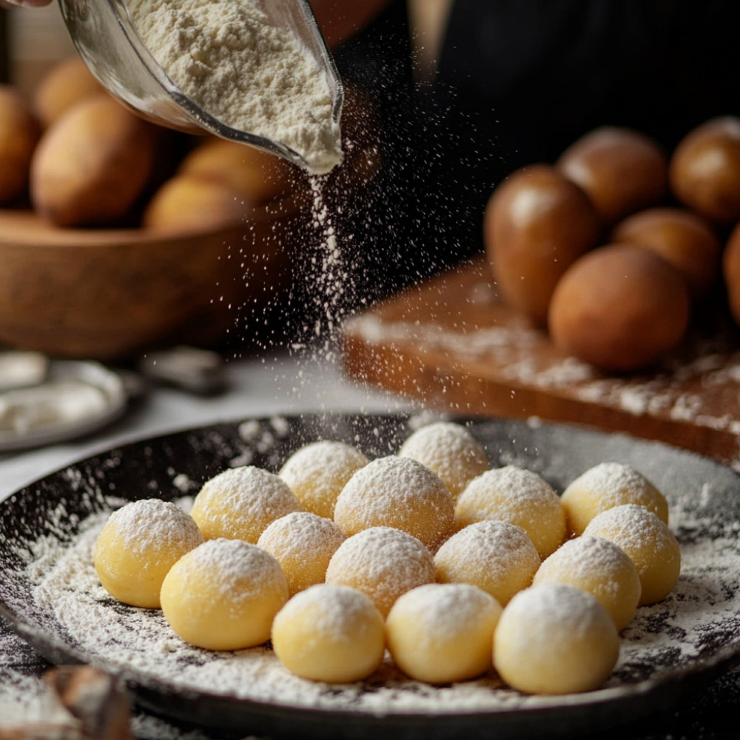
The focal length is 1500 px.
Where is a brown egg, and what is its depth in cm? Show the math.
Location: (536, 235)
Endpoints: (522, 311), (548, 166)
Size in pixels = √((548 − 522)² + (311 − 166)²) = 147 px
Actual size ≈ 5.9 cm
Distance = focal length × actual size / size in pixels = 1500 × 5.9 / 147 = 60.2 cm
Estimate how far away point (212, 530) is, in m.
0.411
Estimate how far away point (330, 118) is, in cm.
42.1
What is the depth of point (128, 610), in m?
0.390
